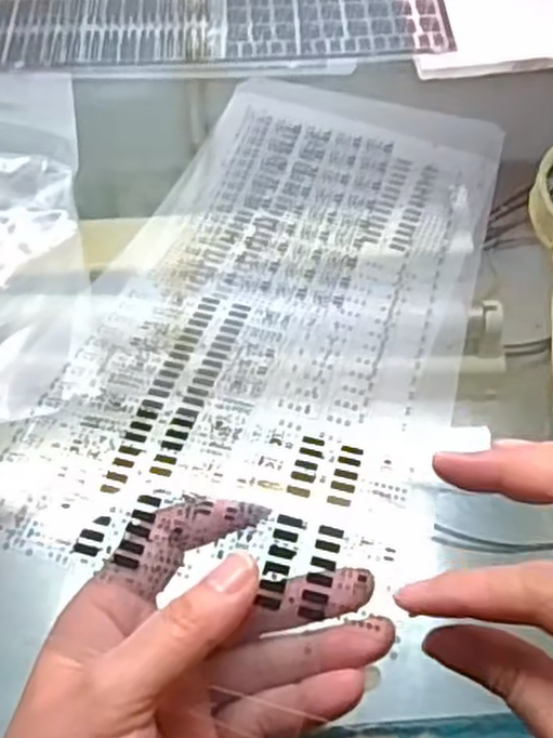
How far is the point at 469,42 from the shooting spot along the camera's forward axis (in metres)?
0.494

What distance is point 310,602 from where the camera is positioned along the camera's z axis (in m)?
0.274

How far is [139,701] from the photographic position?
24.5 cm

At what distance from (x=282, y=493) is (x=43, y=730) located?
105 millimetres

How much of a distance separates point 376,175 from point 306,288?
3.77 inches

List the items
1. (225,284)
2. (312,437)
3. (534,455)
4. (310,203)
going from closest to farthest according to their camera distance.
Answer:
(534,455) → (312,437) → (225,284) → (310,203)

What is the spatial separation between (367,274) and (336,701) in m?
0.199

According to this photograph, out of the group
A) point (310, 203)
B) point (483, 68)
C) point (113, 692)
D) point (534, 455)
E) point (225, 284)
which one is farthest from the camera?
point (483, 68)

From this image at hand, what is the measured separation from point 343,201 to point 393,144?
5.5 cm

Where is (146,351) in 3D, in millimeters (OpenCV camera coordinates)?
(-55, -8, 344)

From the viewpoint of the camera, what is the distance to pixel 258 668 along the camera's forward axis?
276 millimetres

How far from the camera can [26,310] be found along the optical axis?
0.388 m

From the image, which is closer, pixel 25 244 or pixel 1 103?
pixel 25 244

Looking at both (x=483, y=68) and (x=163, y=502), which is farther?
(x=483, y=68)

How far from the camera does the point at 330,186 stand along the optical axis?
0.431 meters

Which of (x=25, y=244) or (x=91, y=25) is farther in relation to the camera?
(x=91, y=25)

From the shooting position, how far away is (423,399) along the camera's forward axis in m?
0.328

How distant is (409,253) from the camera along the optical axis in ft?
1.323

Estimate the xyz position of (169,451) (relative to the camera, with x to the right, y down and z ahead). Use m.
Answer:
(-0.040, 0.030, 0.306)

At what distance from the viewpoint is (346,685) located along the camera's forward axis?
0.873 ft

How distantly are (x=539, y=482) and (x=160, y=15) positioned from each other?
1.300ft

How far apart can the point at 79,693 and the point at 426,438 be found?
0.149 m

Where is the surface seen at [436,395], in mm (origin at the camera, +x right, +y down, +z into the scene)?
(64, 10, 330)
